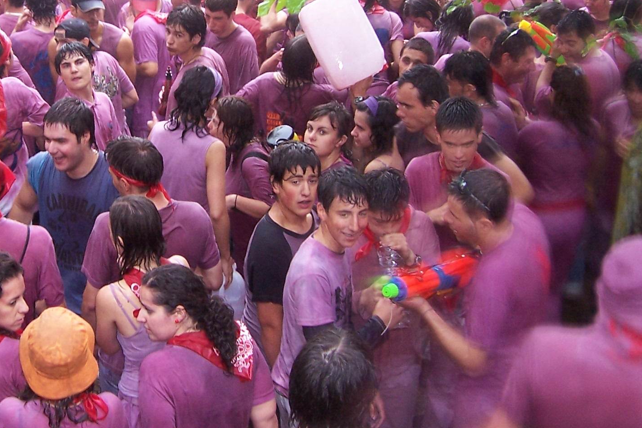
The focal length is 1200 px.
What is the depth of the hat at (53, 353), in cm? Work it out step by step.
Endpoints: (58, 306), (58, 399)
Real span ≈ 27.4 cm
Span in pixels = 399 - 306 = 93 px
Depth = focal length · real span / span in pixels = 1200 · 27.4 / 93 = 353.5 cm
